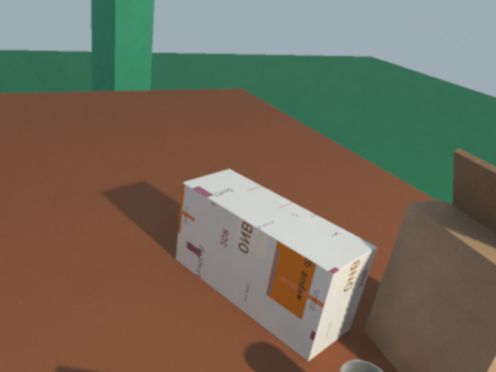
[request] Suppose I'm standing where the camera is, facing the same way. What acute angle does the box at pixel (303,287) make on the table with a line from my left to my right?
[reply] Roughly 43°
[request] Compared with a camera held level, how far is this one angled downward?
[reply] Roughly 25°
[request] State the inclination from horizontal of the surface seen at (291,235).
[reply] Roughly 0°
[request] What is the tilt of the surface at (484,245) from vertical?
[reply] Roughly 90°
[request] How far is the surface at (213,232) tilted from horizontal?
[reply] Roughly 90°
